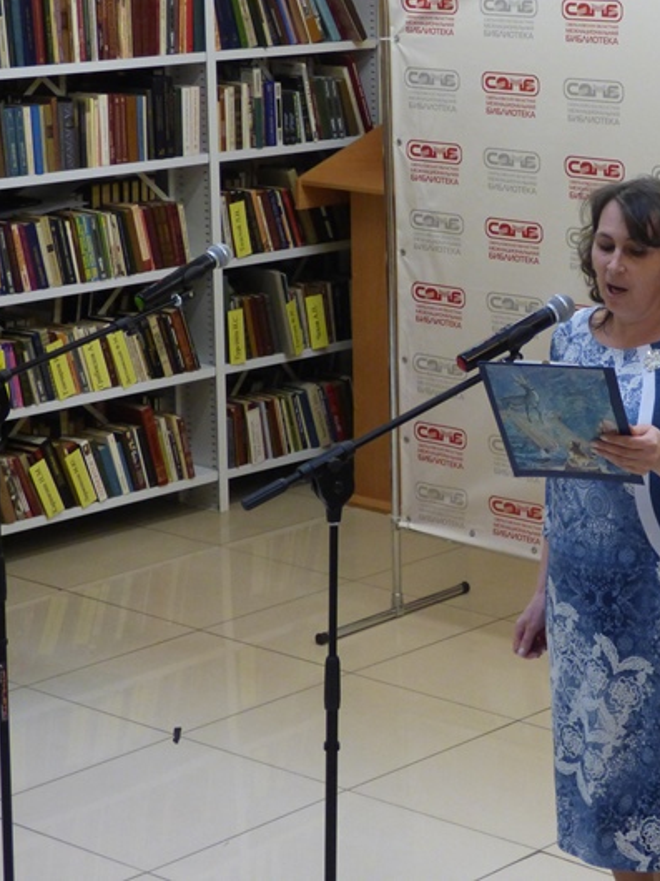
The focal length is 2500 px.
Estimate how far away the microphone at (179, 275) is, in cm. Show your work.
Opposite edges: (137, 309), (230, 249)
Actual span across the view ≈ 22.1 cm
Apparent span = √((230 − 137)² + (309 − 249)²) = 111 px
Distance from the camera = focal length × actual span ÷ apparent span = 2500 × 22.1 ÷ 111 = 497.7 cm
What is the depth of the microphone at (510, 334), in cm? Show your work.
Opposite edges: (461, 370), (574, 301)
Actual span across the view ≈ 22.5 cm
Apparent span = √((574 − 461)² + (370 − 301)²) = 132 px
Distance from the camera = focal length × actual span ÷ apparent span = 2500 × 22.5 ÷ 132 = 426.1 cm
